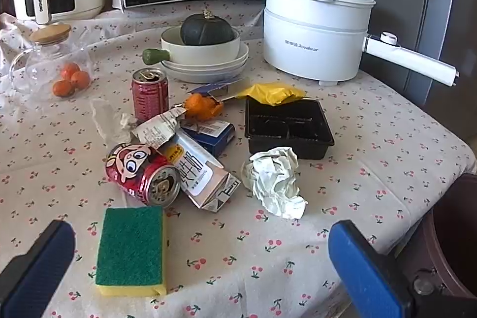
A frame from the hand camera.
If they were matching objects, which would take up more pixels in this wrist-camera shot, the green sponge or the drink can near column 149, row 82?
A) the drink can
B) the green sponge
B) the green sponge
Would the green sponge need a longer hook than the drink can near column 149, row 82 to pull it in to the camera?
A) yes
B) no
B) no
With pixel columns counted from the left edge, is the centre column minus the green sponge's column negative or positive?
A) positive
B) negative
A) positive
